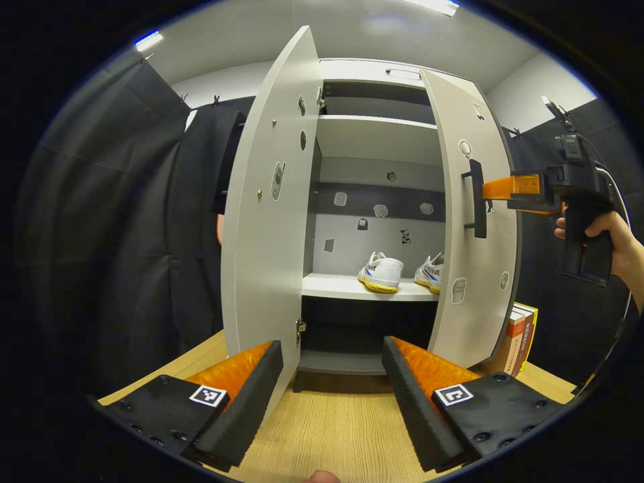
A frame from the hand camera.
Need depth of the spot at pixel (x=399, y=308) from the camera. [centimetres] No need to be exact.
I'd estimate 64 cm.
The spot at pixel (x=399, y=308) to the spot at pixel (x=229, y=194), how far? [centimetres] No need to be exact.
Approximately 65 cm.
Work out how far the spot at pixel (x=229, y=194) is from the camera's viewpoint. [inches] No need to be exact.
Maybe 6 in.
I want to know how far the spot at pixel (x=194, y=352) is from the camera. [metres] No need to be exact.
It's roughly 0.53 m from the lens.
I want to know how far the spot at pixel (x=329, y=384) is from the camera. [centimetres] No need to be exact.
The camera is 44 cm from the spot at pixel (x=329, y=384).
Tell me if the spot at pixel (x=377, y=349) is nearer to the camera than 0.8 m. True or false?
true
